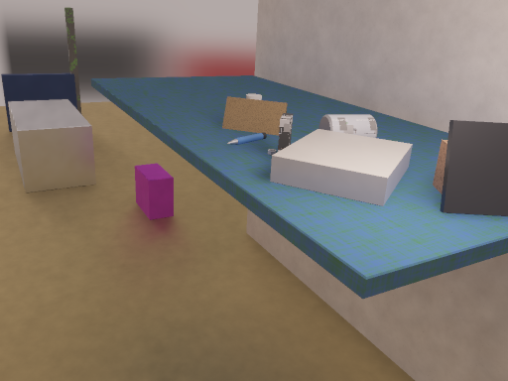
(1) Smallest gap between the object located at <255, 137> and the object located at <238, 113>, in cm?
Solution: approximately 4.2 centimeters
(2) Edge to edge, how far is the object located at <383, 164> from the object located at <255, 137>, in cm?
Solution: approximately 12.8 centimeters
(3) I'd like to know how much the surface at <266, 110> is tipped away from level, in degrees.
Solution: approximately 67 deg
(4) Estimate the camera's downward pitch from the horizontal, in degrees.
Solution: approximately 21 deg
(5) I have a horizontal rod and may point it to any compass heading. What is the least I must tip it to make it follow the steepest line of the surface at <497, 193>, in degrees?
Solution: approximately 76 deg
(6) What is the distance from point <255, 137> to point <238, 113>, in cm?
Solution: approximately 12.5 centimeters
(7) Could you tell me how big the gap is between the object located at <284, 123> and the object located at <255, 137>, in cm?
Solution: approximately 8.8 centimeters
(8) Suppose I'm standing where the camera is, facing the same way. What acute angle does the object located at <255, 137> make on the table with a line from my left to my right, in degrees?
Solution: approximately 46 deg
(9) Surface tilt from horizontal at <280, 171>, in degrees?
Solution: approximately 90 deg
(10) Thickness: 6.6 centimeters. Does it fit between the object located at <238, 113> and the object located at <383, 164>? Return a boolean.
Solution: true
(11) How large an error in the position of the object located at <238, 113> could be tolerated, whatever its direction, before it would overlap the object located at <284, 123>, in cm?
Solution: approximately 14.0 centimeters
